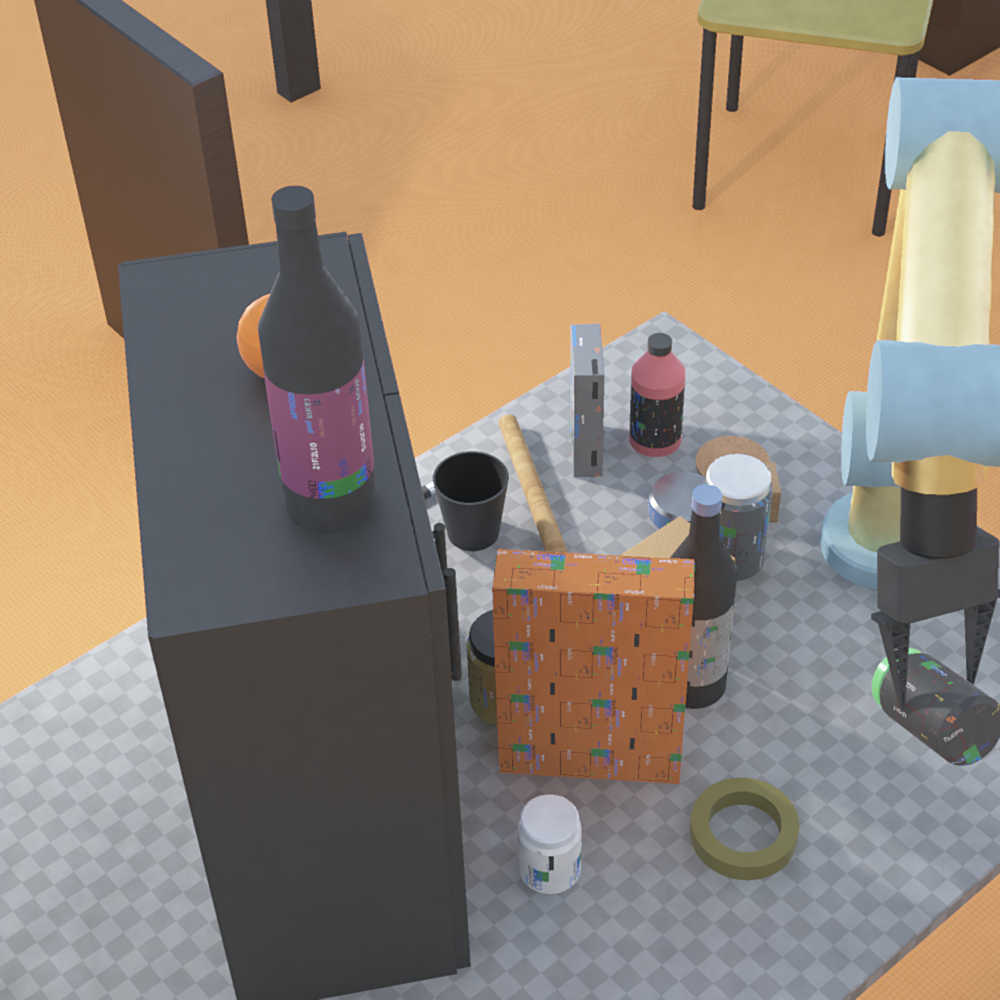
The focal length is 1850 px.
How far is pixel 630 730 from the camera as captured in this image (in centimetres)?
193.3

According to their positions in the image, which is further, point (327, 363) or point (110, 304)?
point (110, 304)

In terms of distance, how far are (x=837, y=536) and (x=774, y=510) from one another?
0.090m

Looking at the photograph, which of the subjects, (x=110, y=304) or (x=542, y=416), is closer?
(x=542, y=416)

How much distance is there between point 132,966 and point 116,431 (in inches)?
69.85

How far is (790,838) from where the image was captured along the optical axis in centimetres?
191.1

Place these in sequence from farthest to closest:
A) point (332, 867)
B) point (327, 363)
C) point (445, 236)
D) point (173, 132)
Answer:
point (445, 236)
point (173, 132)
point (332, 867)
point (327, 363)

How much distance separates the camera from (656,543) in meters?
2.145

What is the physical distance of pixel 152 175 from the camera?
3.152 meters

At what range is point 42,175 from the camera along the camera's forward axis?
407.3cm

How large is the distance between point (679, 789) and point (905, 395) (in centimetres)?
58.6

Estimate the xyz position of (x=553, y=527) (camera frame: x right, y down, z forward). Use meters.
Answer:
(0.064, 0.033, 2.231)

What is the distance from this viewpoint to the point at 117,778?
201.5 centimetres

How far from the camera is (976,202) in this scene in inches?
67.47

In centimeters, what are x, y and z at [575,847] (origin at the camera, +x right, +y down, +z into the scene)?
(7.6, 34.8, 185.6)

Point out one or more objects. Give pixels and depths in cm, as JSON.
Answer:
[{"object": "box", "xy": [587, 400], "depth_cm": 223.2}, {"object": "jar", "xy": [743, 509], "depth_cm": 210.5}]

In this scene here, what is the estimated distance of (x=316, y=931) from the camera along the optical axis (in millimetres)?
1735

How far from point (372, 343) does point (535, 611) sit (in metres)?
0.333
